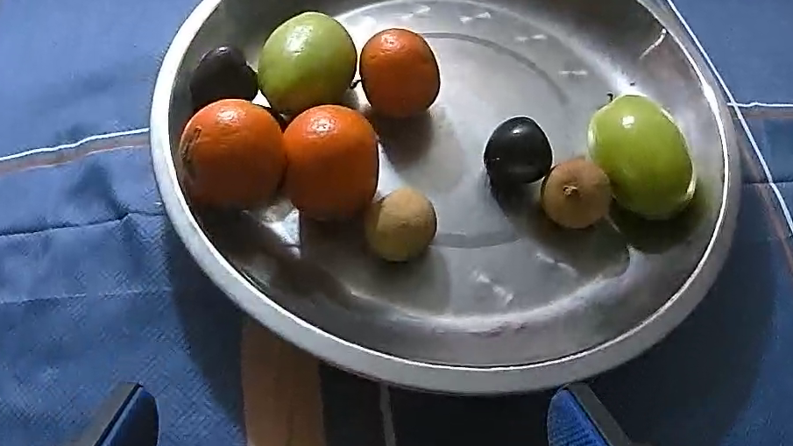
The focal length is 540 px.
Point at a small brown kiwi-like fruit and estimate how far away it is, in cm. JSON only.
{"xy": [399, 223], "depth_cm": 17.7}
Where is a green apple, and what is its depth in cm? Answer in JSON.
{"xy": [307, 62], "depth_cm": 19.4}
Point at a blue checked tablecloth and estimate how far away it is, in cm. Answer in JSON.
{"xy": [2, 272], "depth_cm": 19.4}
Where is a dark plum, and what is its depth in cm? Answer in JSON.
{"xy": [223, 74], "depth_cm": 19.7}
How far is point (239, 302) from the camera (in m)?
0.153
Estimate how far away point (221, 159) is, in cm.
16.2
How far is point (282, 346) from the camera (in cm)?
17.9
